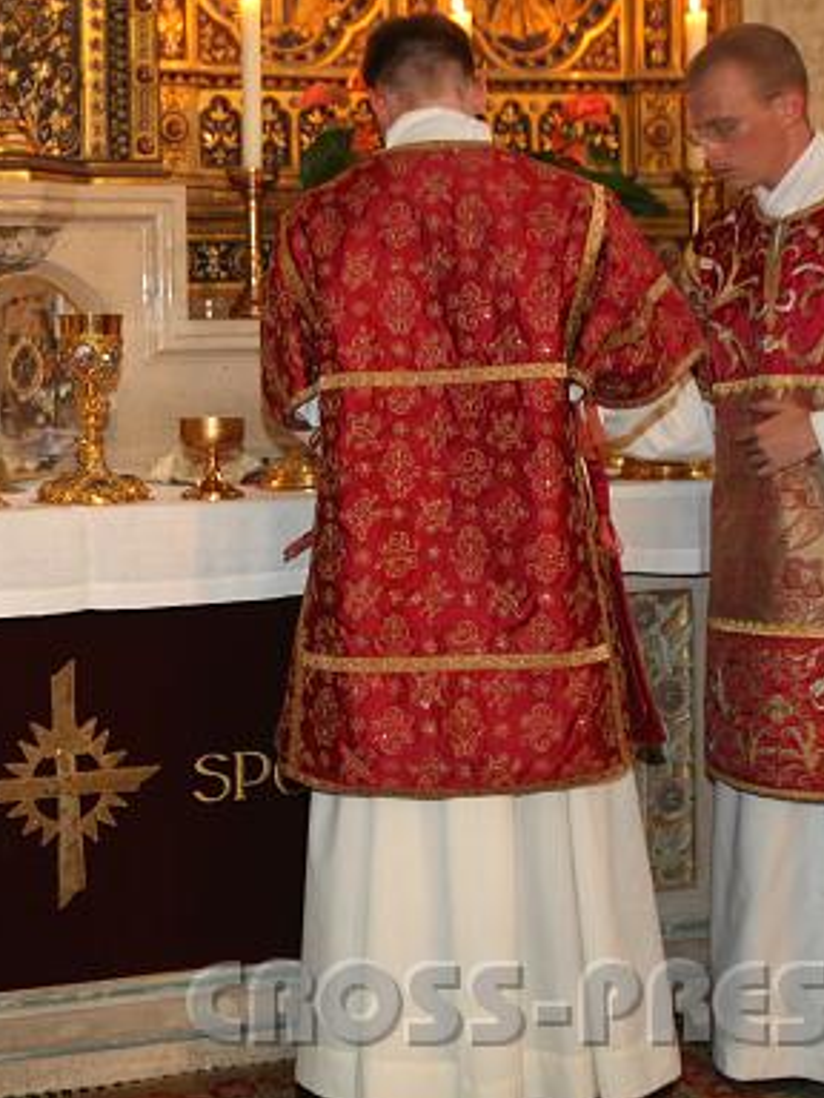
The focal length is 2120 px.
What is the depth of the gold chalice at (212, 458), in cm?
459.4
